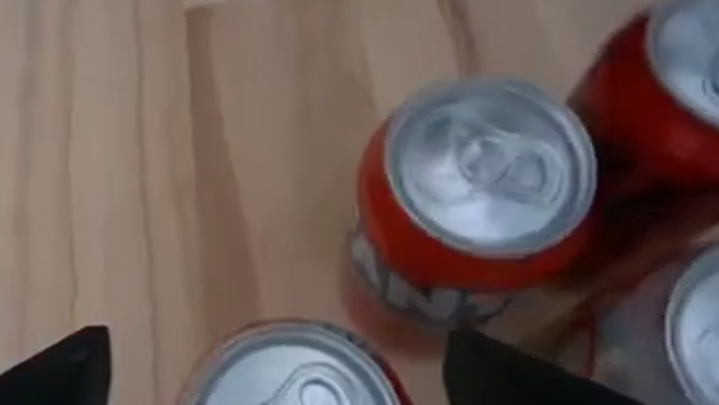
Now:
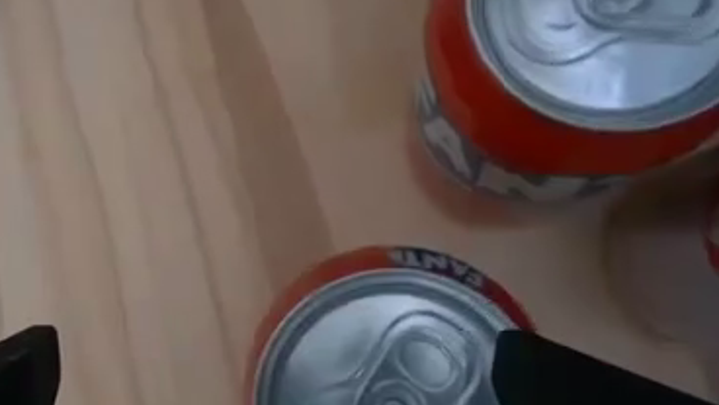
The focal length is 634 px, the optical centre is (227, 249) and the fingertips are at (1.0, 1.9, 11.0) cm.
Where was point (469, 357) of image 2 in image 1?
[354, 400]
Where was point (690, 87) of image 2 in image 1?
[537, 231]
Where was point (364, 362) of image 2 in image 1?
[273, 395]
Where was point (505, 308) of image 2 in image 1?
[386, 370]
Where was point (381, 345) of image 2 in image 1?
[289, 383]
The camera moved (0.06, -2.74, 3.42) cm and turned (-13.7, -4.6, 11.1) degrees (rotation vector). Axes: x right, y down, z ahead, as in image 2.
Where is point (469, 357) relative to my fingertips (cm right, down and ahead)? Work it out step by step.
In image 1: (354, 400)
Lens distortion: small
Without the rotation = (354, 400) rotated by (13.7, 4.6, -11.1) degrees = (416, 216)
Disparity in y = 216 − 357 = -141 px
Pixels from centre = 216 − 249 = -33 px
Depth = (focal length × move down − pixels from centre × move ahead) ÷ disparity = (634 × (-2.74) − (-33) × 3.42) ÷ (-141) = (-1737.16 − (-112.86)) ÷ (-141) = -1624.3 ÷ (-141) = 11.5 cm
Right of the camera = (x − centre x) × depth ÷ focal length = (469 − 227) × 11.5 ÷ 634 = 4.4 cm
Down from the camera = (y − centre y) × depth ÷ focal length = (357 − 249) × 11.5 ÷ 634 = 2.0 cm
Offset = (right, down, depth) − fingertips = (4.4, 2.0, 11.5) − (1.0, 1.9, 11.0) = (3.4, 0.1, 0.5) cm
Between the fingers? maybe
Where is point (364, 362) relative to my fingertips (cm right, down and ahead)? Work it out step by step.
In image 1: (273, 395)
Lens distortion: small
Without the rotation = (273, 395) rotated by (13.7, 4.6, -11.1) degrees = (335, 226)
Disparity in y = 226 − 362 = -136 px
Pixels from centre = 226 − 249 = -23 px
Depth = (focal length × move down − pixels from centre × move ahead) ÷ disparity = (634 × (-2.74) − (-23) × 3.42) ÷ (-136) = (-1737.16 − (-78.66)) ÷ (-136) = -1658.5 ÷ (-136) = 12.2 cm
Right of the camera = (x − centre x) × depth ÷ focal length = (364 − 227) × 12.2 ÷ 634 = 2.6 cm
Down from the camera = (y − centre y) × depth ÷ focal length = (362 − 249) × 12.2 ÷ 634 = 2.2 cm
Offset = (right, down, depth) − fingertips = (2.6, 2.2, 12.2) − (1.0, 1.9, 11.0) = (1.6, 0.3, 1.2) cm
Between the fingers? maybe
